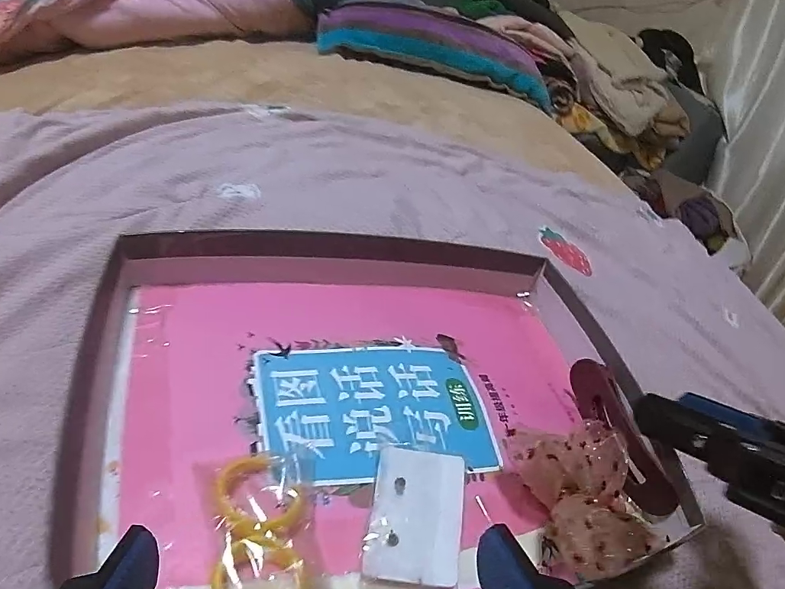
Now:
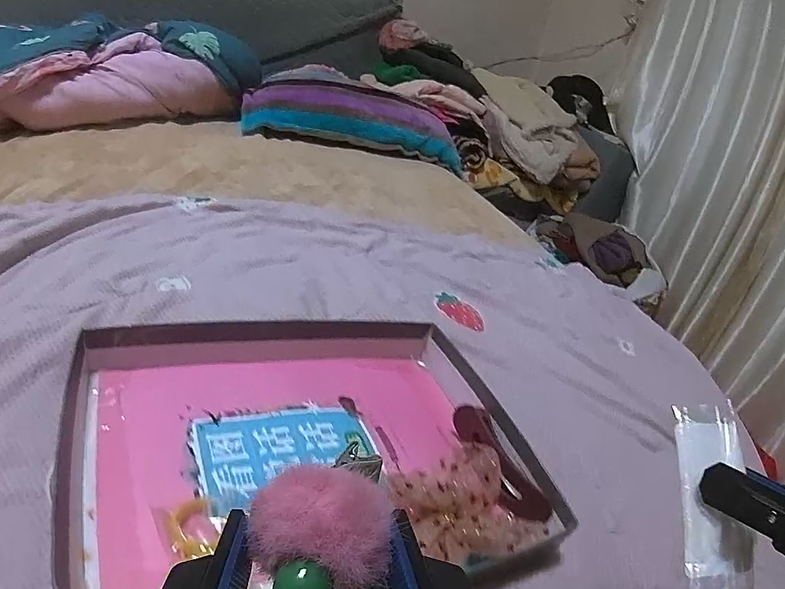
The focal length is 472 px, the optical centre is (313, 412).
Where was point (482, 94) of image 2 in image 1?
[570, 36]
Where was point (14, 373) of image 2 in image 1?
[36, 289]
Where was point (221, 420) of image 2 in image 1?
[291, 352]
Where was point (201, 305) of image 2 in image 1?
[272, 216]
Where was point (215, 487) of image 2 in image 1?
[279, 440]
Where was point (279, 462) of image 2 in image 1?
[364, 412]
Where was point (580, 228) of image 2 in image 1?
[668, 186]
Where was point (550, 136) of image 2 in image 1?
[640, 87]
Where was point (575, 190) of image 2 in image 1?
[663, 147]
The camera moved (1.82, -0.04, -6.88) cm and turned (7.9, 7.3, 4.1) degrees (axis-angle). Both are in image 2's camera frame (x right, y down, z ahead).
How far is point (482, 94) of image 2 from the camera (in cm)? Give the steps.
Match in image 1: (570, 36)
Lens distortion: too large to triangulate
Estimated depth ≈ 147.1 cm
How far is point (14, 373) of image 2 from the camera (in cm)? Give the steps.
Match in image 1: (36, 289)
Lens distortion: too large to triangulate
Estimated depth ≈ 29.6 cm
